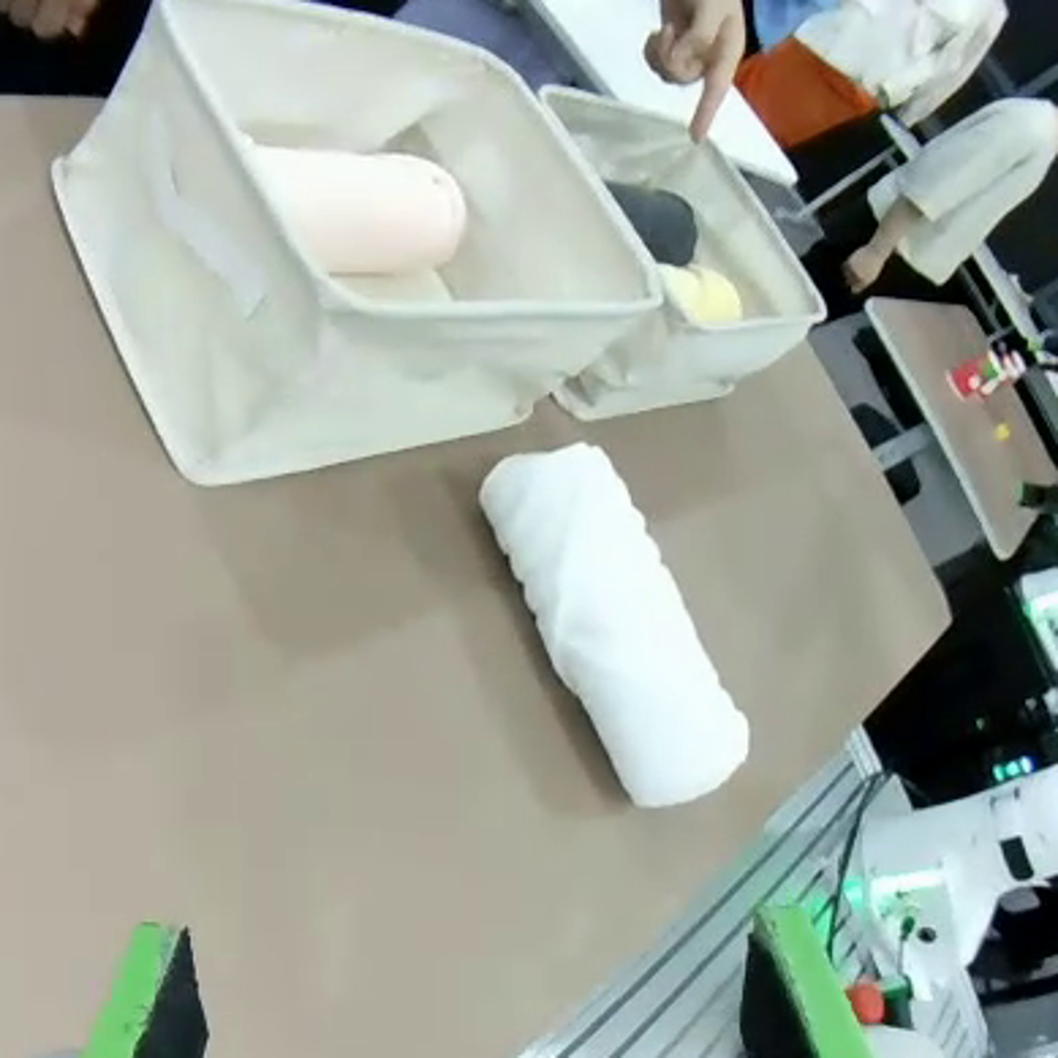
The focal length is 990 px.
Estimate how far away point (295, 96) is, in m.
0.497
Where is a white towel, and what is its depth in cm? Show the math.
Position in the image: (626, 651)
Edge pixels: (529, 456), (701, 795)
Size in pixels = √((701 − 529)² + (795 − 456)²) = 380 px
Actual size ≈ 20.7 cm
Depth = focal length × actual size / size in pixels = 990 × 20.7 / 380 = 53.9 cm
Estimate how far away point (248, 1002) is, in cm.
37.5
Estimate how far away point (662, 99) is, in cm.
116.4
